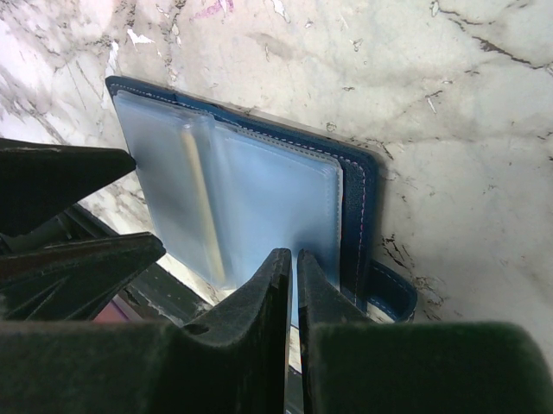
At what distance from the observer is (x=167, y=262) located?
292 mm

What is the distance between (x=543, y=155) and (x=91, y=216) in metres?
0.397

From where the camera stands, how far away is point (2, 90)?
0.384 meters

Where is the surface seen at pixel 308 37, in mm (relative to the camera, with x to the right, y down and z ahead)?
(10, -49, 109)

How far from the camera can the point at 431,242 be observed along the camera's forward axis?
0.111 meters

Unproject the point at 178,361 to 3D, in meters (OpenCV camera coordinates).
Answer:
(-0.008, 0.013, 0.033)

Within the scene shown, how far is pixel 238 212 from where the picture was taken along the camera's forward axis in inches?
6.51

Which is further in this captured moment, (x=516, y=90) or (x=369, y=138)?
(x=369, y=138)

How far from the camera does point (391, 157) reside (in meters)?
0.107

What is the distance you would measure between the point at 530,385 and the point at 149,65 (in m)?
0.184

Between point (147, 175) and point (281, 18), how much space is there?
0.121 m

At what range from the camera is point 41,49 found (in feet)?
0.857

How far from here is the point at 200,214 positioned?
182mm

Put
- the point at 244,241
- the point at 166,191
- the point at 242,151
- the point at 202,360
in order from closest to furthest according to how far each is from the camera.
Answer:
the point at 202,360 < the point at 242,151 < the point at 244,241 < the point at 166,191

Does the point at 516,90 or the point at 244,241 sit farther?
the point at 244,241

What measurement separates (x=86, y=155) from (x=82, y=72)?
7.6 centimetres

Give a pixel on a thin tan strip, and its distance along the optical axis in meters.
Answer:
(201, 202), 0.176 meters

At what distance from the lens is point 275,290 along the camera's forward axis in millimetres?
100
